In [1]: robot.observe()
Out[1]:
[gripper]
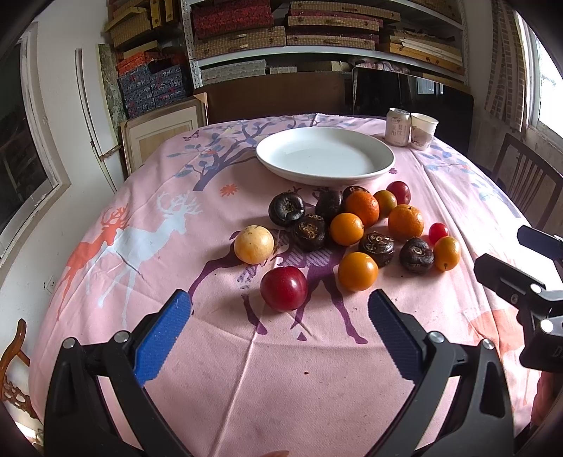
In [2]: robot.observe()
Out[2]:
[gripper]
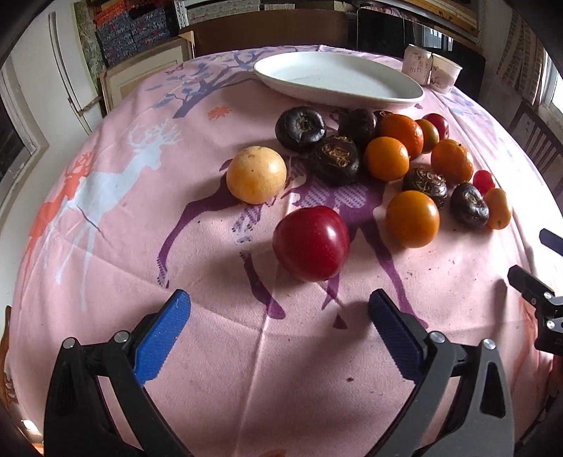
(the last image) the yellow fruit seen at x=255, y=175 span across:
0.04 meters
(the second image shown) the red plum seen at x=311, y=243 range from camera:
0.10 meters
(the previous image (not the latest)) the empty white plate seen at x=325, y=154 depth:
0.40 meters
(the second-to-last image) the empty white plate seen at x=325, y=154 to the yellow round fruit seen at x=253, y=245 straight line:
0.28 meters
